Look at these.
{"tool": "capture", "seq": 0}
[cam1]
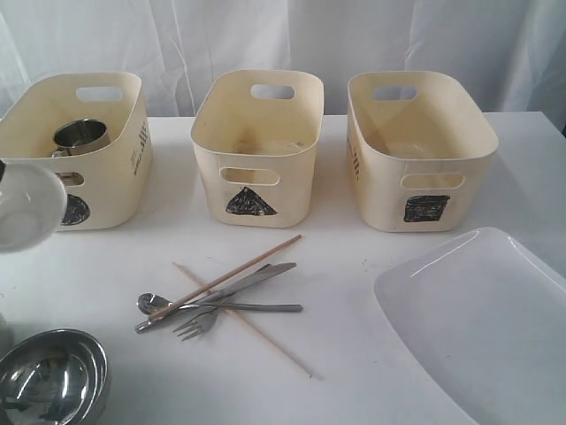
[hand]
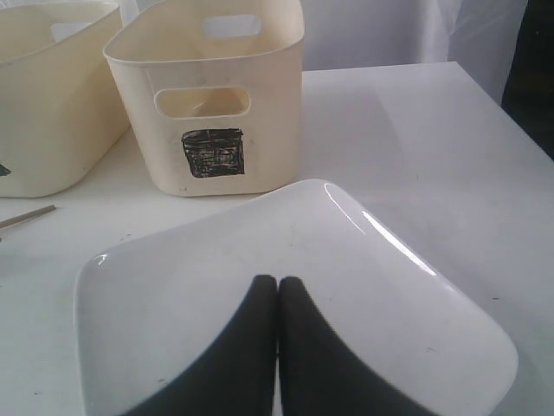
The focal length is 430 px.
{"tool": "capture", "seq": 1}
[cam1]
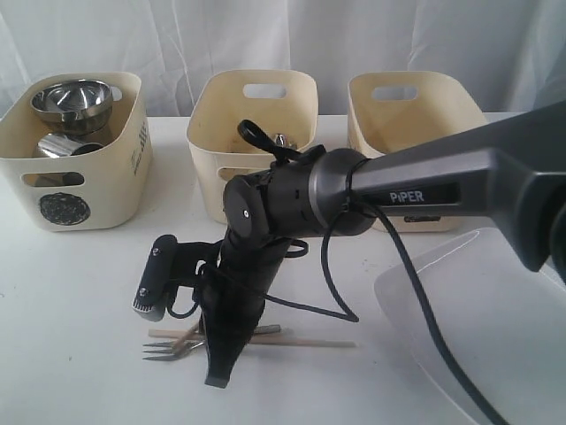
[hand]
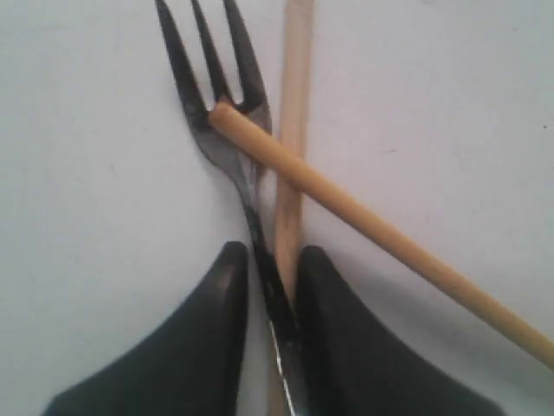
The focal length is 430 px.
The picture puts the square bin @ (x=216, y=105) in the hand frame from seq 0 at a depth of 58.1 centimeters.
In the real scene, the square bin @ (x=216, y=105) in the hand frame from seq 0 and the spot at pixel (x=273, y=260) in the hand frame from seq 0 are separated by 30.0 centimeters, point to point.
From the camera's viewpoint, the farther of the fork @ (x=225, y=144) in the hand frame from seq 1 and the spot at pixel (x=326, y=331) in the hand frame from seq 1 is the fork @ (x=225, y=144) in the hand frame from seq 1.
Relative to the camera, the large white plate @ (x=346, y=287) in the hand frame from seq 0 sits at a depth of 32.2 centimeters.
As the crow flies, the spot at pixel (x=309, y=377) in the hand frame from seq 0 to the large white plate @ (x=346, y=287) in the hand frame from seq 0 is 26.0 centimeters.
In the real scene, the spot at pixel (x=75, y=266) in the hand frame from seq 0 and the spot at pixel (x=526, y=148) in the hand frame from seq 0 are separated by 46.8 centimeters, point to point.
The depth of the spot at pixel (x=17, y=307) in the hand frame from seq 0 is 32.5 centimeters.
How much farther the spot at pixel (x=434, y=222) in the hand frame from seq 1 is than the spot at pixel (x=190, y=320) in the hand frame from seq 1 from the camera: 3.8 centimeters.
